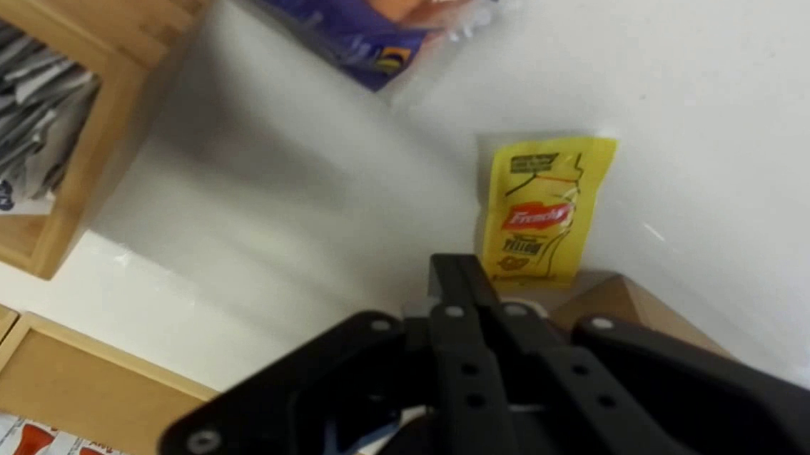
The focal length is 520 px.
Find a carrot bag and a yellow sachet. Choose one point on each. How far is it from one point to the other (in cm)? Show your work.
Carrot bag: pixel (373, 23), depth: about 13.4 cm
Yellow sachet: pixel (548, 171), depth: about 19.0 cm
Difference across the image: about 7.2 cm
Depth difference = 19.0 - 13.4 = 5.6 cm
Total distance = sqrt(difference across the image^2 + depth difference^2) = sqrt(7.2^2 + 5.6^2) = 9.1 cm
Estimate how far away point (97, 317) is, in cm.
27.5
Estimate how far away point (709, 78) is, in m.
0.166
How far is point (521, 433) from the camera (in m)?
0.089
